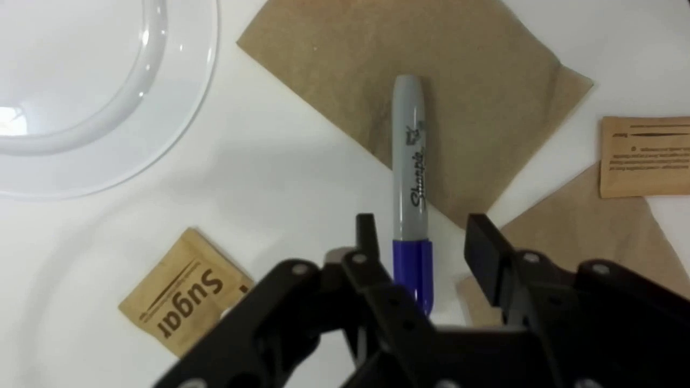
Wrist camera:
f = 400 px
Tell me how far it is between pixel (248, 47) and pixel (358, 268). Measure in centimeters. Pixel (248, 47) and pixel (358, 268) sit about 14.2 cm from each other.
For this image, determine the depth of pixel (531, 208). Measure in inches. Pixel (531, 208) sits 9.2 in from the camera.
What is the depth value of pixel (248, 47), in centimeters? The camera sees pixel (248, 47) at a depth of 20.6 cm.
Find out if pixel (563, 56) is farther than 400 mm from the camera No.
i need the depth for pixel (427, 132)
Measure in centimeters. The distance from the camera to pixel (427, 132) is 22.0 cm.
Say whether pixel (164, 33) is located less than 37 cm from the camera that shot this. Yes.
